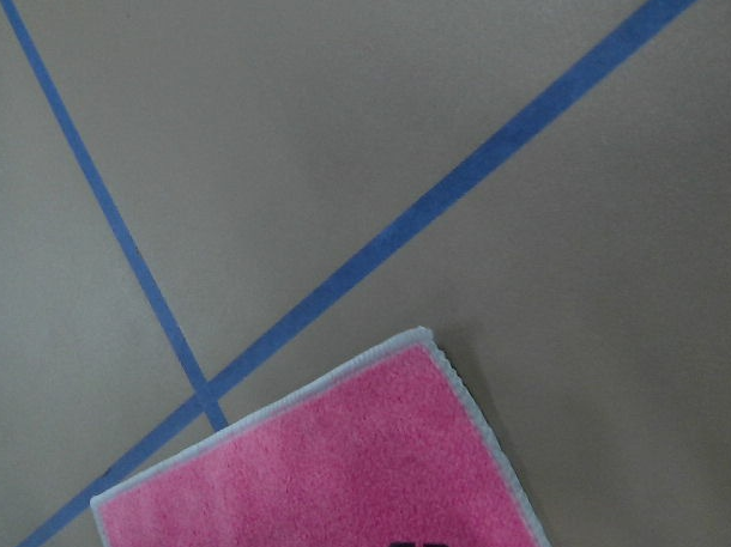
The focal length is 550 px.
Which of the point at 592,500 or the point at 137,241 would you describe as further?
the point at 137,241

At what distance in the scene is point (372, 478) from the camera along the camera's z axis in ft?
0.723

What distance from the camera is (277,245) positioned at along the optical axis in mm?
246

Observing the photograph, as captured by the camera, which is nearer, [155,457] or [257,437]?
[257,437]

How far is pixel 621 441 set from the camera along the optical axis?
0.178 meters

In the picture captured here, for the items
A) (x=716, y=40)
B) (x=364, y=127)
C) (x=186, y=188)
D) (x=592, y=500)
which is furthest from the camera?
(x=186, y=188)

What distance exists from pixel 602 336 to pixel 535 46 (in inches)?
3.97

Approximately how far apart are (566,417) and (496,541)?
0.053 m

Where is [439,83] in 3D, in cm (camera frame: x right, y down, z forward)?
(2.7, -7.1, 20.6)

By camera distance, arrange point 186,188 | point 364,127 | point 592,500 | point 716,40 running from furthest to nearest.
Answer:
point 186,188 > point 364,127 > point 592,500 > point 716,40

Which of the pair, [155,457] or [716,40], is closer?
[716,40]

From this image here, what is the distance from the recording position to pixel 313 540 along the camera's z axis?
235 millimetres

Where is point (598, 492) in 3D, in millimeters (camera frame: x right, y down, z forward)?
(77, 73, 181)

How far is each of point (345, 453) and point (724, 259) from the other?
0.152 metres

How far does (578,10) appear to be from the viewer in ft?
0.593

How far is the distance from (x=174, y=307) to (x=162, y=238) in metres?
0.036

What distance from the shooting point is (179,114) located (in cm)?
27.5

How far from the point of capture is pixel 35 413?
13.59 inches

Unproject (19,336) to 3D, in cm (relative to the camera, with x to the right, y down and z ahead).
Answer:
(-22.0, 4.0, 35.3)

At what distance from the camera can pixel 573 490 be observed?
0.185 metres

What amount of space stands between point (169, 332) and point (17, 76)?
0.203 metres

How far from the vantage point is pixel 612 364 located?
0.585 feet

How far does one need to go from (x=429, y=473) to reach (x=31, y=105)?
12.49 inches
